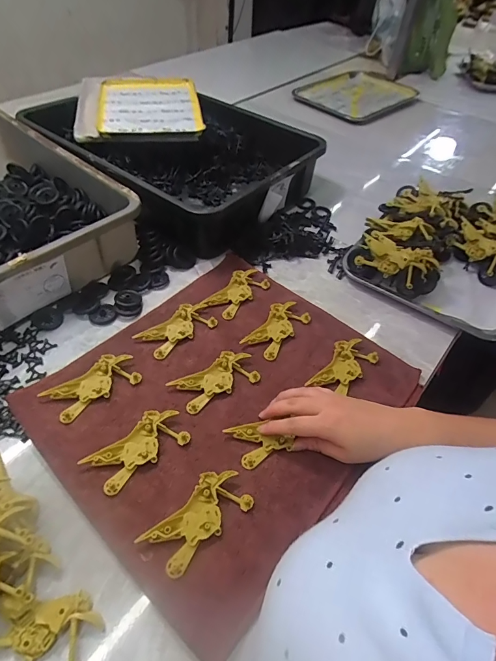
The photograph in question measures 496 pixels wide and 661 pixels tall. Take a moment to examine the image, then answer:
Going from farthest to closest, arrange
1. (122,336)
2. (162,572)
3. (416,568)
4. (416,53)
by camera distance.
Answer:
(416,53), (122,336), (162,572), (416,568)

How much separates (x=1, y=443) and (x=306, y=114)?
112.0cm

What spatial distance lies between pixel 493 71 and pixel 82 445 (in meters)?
1.596

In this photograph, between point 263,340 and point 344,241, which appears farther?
point 344,241

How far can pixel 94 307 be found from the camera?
544mm

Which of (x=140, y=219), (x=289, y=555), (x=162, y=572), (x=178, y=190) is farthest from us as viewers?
(x=178, y=190)

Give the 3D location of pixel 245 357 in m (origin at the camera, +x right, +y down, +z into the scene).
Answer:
(-0.004, 0.035, 0.485)

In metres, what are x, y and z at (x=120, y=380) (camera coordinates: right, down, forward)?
(-0.156, 0.062, 0.461)

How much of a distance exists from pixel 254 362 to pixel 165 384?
0.117 metres

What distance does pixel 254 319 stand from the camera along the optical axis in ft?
1.776

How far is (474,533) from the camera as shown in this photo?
222 mm

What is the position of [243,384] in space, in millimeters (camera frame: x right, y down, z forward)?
(-5, 68, 470)

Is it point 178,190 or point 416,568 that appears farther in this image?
point 178,190

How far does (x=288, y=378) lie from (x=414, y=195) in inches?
19.34

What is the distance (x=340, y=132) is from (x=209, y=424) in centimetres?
99.6

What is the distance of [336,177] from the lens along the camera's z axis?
87.8 centimetres

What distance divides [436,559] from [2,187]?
0.821 m

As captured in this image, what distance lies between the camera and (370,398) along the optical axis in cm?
47.2

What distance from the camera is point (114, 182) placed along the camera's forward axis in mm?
587

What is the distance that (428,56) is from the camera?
136.1cm

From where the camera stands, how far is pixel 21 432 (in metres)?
0.420

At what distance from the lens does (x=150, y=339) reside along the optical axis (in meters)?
0.501

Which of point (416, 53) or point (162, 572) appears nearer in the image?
point (162, 572)
